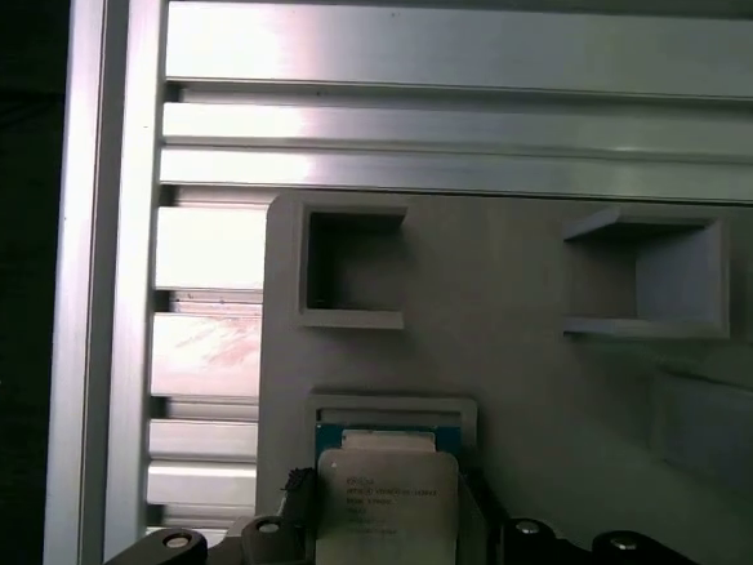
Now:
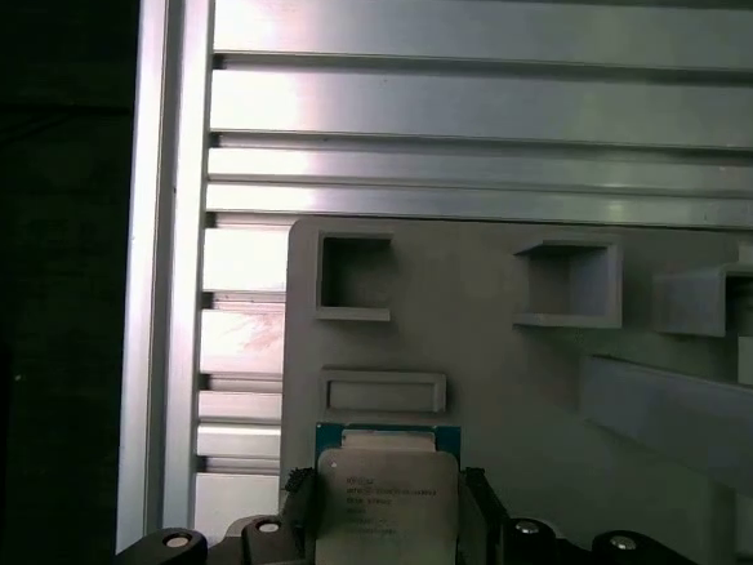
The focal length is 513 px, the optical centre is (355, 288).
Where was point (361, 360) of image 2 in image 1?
[362, 380]
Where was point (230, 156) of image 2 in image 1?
[191, 114]
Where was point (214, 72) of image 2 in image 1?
[171, 5]
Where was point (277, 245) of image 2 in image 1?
[253, 228]
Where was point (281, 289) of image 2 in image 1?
[258, 286]
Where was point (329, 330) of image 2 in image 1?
[320, 341]
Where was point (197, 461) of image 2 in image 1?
[148, 510]
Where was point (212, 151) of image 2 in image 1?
[168, 107]
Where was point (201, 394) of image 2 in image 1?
[153, 423]
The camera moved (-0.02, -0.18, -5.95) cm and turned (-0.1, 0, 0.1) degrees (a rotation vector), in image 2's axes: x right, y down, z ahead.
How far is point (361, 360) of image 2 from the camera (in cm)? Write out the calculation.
Match in image 1: (362, 380)
Lens distortion: small
Without the rotation = (362, 380) rotated by (0.1, 0, -0.1) degrees = (362, 379)
Shift in y = 379 − 360 = 19 px
Pixels from centre = 379 − 288 = 91 px
Depth = (focal length × move down − pixels from centre × move ahead) / shift = (513 × (-0.18) − 91 × (-5.95)) / 19 = (-92.34 − (-541.45)) / 19 = 449.11 / 19 = 23.6 cm
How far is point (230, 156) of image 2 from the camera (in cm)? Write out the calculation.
Match in image 1: (191, 114)
Lens distortion: small
Without the rotation = (191, 114) rotated by (0.1, 0, -0.1) degrees = (191, 113)
Shift in y = 113 − 156 = -43 px
Pixels from centre = 113 − 288 = -175 px
Depth = (focal length × move down − pixels from centre × move ahead) / shift = (513 × (-0.18) − (-175) × (-5.95)) / (-43) = (-92.34 − 1041.25) / (-43) = -1133.59 / (-43) = 26.4 cm
